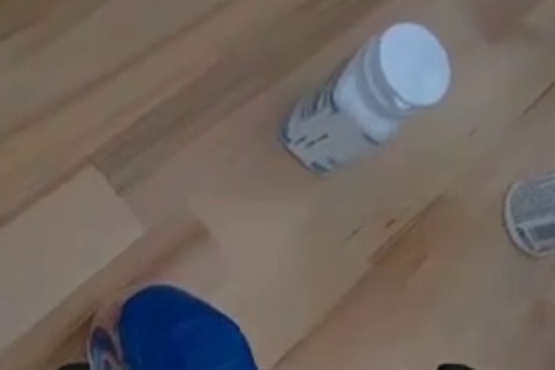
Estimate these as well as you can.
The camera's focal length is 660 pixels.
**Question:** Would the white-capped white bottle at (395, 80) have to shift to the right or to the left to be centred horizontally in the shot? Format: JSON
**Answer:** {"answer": "left"}

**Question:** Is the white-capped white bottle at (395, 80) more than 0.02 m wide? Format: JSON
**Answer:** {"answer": true}

